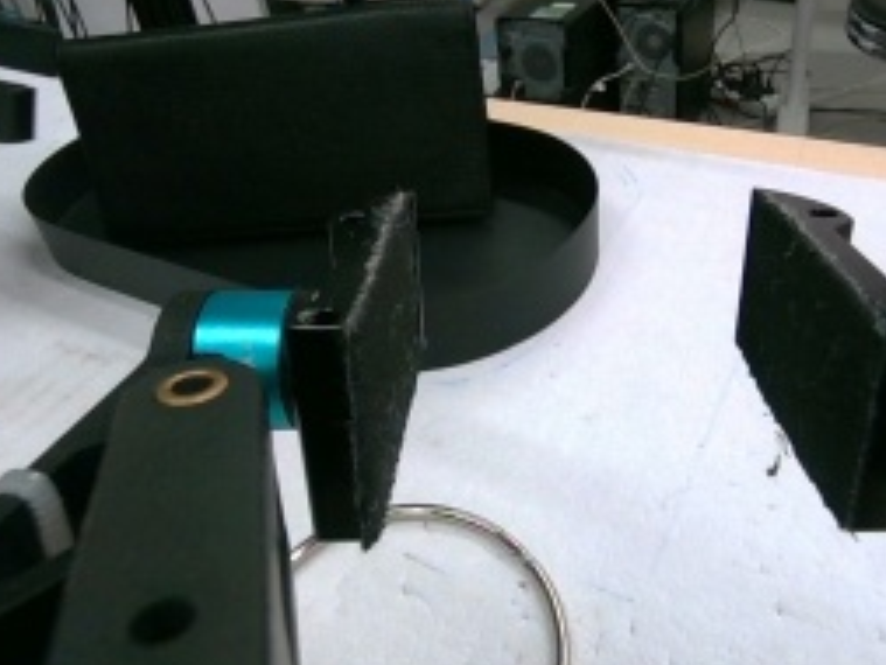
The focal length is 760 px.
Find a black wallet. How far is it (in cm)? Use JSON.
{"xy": [260, 124], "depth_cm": 35.6}
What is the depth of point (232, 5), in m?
2.384
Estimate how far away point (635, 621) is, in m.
0.194
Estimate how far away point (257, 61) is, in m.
0.350
